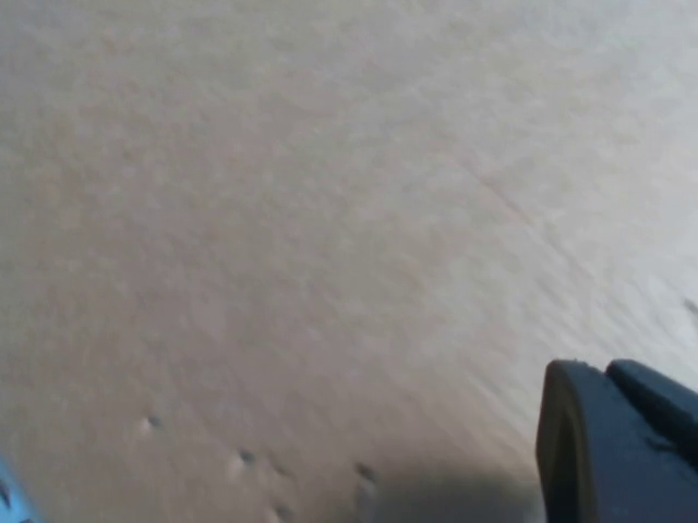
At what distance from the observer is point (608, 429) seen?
0.288ft

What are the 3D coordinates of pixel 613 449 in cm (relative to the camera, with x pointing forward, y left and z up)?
(8.3, -3.4, -2.2)

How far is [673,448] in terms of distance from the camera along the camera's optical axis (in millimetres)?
84

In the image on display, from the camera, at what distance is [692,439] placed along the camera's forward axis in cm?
8.6

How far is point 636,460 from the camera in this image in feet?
0.26

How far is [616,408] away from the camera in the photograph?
95 millimetres

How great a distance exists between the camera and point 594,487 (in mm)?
73

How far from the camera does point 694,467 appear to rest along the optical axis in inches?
3.14

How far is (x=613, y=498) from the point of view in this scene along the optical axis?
7.0 centimetres

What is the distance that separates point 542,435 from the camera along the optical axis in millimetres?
118
